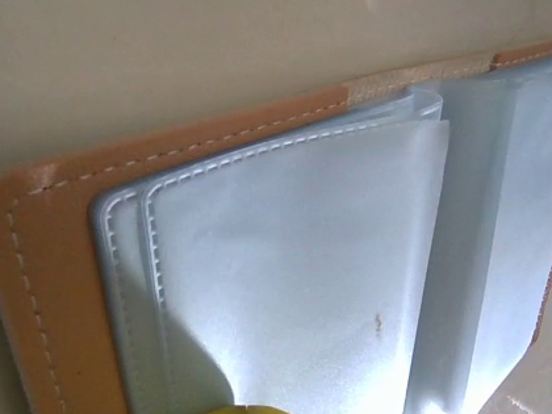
What margin of depth does the surface at [385, 300] have over the surface at [234, 7]? Reply in plain English. -> The gap is 3.5 centimetres.
Who's closer to the camera, the surface at [255, 62] or the surface at [338, 337]? Reply in plain English. -> The closer one is the surface at [255, 62].
How far is the surface at [314, 362] from where the picture was taken? Reply in plain English. -> That's 9.8 centimetres.
What's the distance from my viewpoint to the holder at [276, 270]? Reply in plain English. -> 8.4 centimetres or so.
How far back from the lens is the surface at [314, 122]? Reply in plain English. -> About 8.2 centimetres from the camera.
From this vantage point, how far off is the surface at [376, 237]? Reply in plain English. -> It's roughly 9.8 centimetres from the lens.
